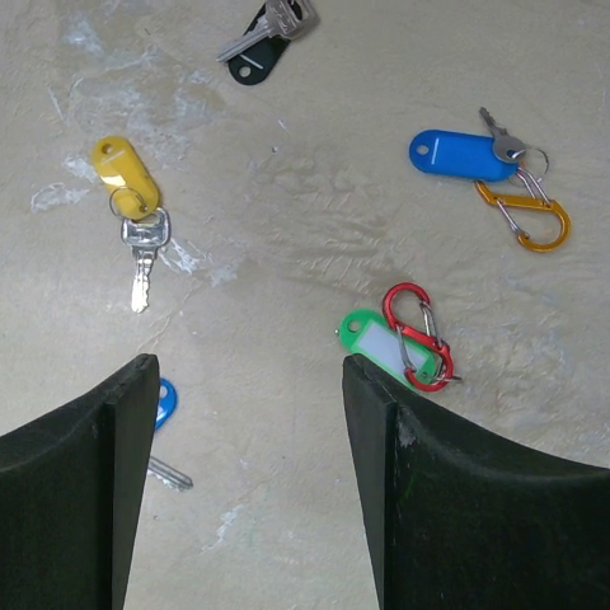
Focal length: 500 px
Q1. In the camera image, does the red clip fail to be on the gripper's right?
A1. no

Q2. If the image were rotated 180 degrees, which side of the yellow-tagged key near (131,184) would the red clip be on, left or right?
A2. left

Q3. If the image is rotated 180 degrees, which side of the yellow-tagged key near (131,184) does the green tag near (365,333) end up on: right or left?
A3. left

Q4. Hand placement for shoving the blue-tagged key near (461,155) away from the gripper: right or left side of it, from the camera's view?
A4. left

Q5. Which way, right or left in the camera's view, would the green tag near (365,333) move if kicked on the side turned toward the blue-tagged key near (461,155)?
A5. left

